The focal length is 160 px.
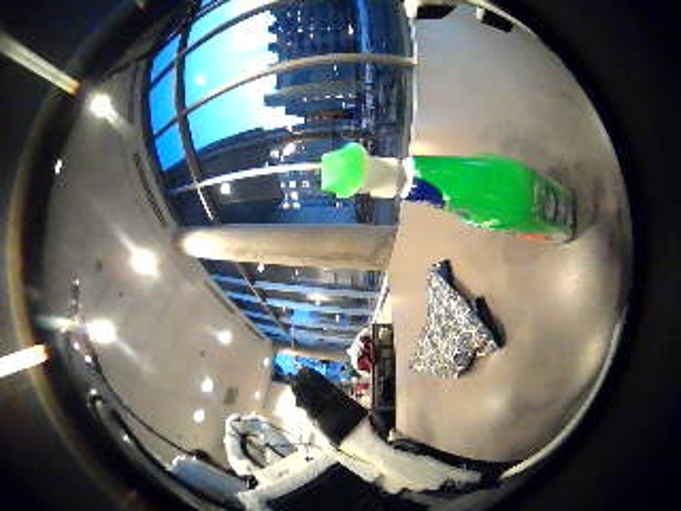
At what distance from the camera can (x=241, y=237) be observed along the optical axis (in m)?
2.056

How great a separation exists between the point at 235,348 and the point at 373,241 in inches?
202.65

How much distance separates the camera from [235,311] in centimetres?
423.7

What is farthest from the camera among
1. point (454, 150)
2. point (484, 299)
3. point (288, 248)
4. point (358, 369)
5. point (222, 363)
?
point (222, 363)

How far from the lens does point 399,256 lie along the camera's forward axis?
2.728 ft

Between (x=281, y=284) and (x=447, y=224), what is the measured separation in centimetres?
399.8

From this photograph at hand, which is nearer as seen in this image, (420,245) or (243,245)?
(420,245)

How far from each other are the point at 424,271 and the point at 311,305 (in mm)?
4155

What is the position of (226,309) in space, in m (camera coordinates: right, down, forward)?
(-3.258, 1.687, 3.929)

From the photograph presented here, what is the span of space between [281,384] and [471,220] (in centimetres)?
763.1

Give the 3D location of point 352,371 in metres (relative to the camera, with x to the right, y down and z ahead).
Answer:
(0.217, 2.048, 2.363)

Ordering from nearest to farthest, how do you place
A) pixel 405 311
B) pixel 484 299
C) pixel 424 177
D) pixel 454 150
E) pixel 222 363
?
pixel 424 177
pixel 484 299
pixel 454 150
pixel 405 311
pixel 222 363

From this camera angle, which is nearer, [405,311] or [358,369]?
[405,311]

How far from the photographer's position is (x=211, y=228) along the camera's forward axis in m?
2.187

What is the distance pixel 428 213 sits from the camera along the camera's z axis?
49.7cm

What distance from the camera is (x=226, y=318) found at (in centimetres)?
386.6

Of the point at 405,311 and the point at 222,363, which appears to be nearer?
the point at 405,311

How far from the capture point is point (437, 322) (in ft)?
1.067

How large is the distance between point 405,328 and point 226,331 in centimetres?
510.9

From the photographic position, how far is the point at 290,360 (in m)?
5.696

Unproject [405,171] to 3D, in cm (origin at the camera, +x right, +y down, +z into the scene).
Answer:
(4.7, -5.7, 10.4)

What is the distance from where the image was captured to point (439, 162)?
0.301 ft

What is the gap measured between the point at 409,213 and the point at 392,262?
36.1 cm
